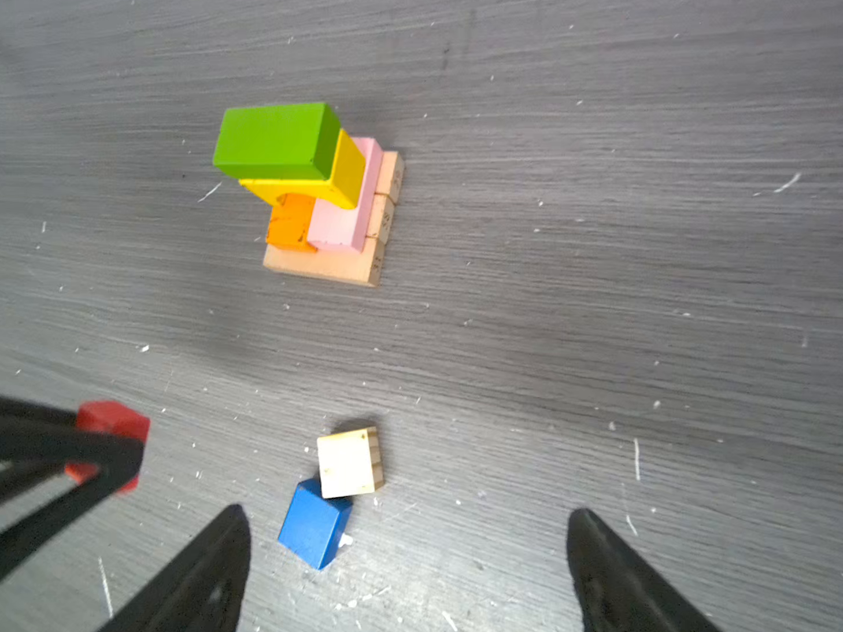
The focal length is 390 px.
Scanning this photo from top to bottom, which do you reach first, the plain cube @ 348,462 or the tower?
the tower
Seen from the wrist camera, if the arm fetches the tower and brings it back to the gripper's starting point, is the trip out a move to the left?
yes
